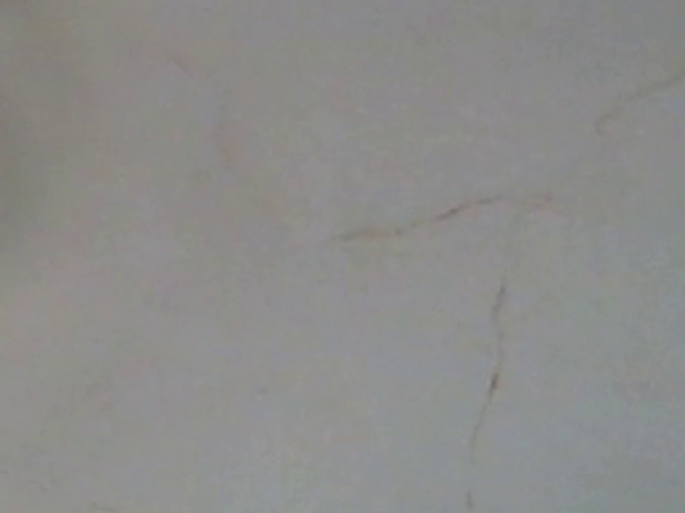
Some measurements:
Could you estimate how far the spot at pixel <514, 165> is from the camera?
204 mm
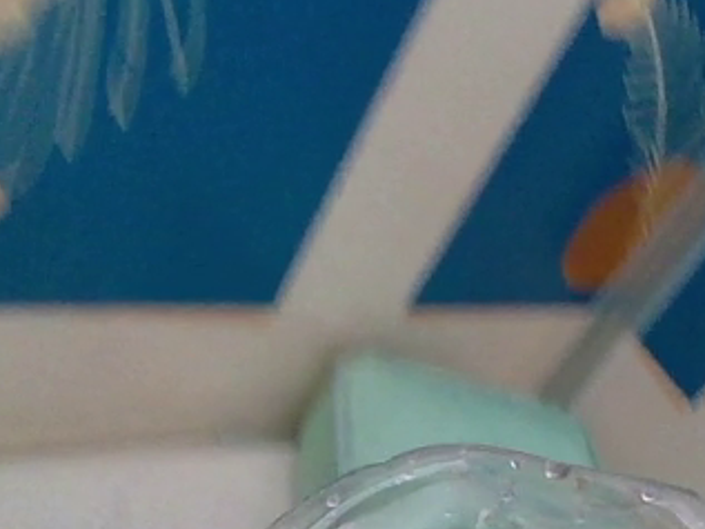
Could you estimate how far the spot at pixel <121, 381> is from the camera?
668 mm
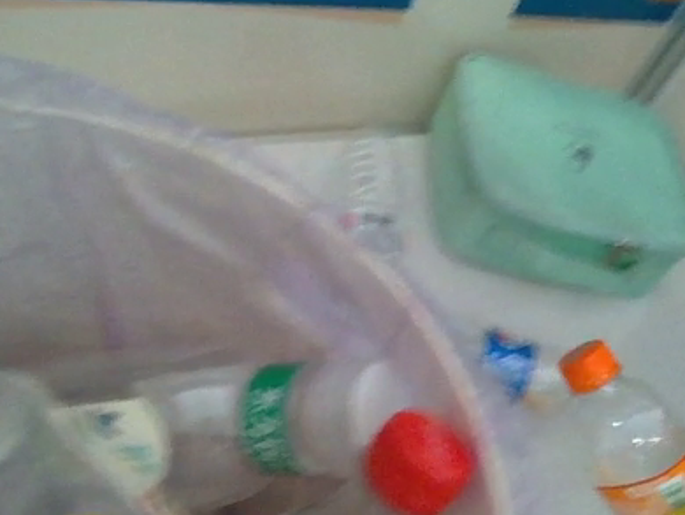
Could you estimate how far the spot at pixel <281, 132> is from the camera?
726 mm
